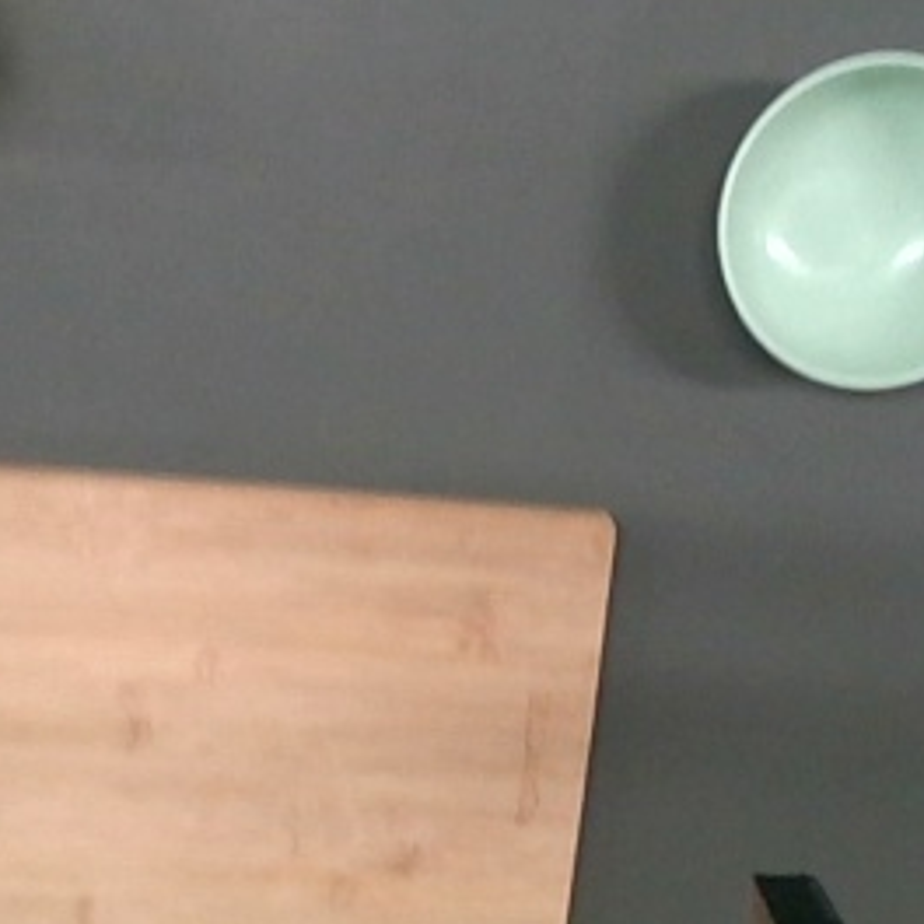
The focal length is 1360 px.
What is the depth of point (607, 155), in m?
0.594
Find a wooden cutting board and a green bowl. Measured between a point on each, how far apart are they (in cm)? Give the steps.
Wooden cutting board: pixel (215, 726), depth ≈ 62.8 cm
Green bowl: pixel (876, 208), depth ≈ 59.4 cm
Difference across the image ≈ 37.7 cm
Depth difference = 62.8 - 59.4 = 3.4 cm
Distance = √(difference across the image² + depth difference²) = √(37.7² + 3.4²) = 37.9 cm
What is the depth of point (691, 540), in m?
0.634
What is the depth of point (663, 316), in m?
0.610
